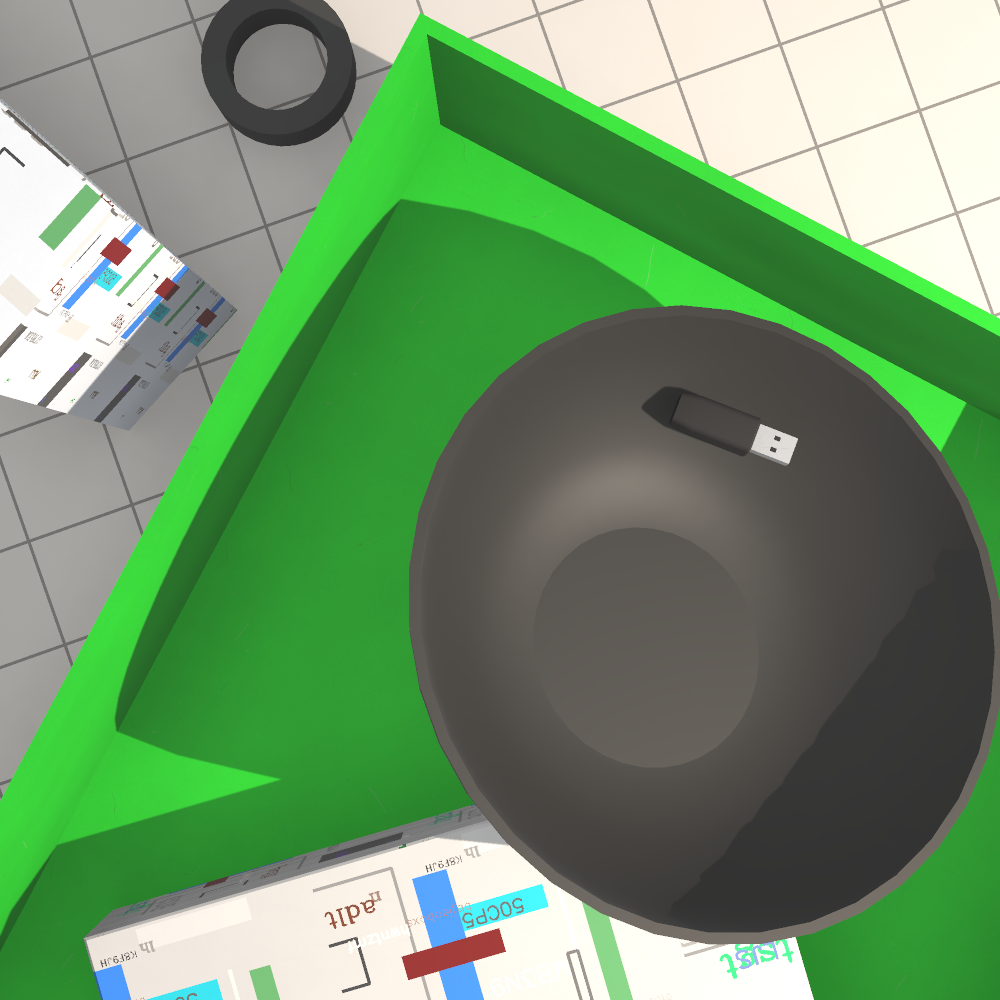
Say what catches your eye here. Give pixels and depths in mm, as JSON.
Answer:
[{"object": "plug", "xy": [730, 429], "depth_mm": 580}]

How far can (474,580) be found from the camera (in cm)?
57.0

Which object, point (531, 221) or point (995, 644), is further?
point (531, 221)

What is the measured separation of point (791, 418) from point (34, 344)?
23.1cm

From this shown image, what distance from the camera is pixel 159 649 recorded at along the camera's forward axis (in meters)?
0.640

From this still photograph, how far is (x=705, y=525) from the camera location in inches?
23.88

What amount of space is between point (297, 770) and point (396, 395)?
124 mm

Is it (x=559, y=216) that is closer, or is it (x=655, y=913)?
(x=655, y=913)

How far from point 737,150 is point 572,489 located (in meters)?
0.136

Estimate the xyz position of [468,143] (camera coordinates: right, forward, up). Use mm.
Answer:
(-10, 647, 115)

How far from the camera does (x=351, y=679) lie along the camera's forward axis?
0.643 metres

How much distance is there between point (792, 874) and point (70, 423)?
10.62 inches

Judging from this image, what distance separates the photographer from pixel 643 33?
65.0cm

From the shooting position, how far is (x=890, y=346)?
2.031ft

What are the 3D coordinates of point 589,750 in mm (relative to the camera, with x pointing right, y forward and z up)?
(26, 578, -72)

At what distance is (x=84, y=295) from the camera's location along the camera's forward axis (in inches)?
18.81

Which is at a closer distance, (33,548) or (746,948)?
(746,948)

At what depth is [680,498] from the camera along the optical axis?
605 millimetres
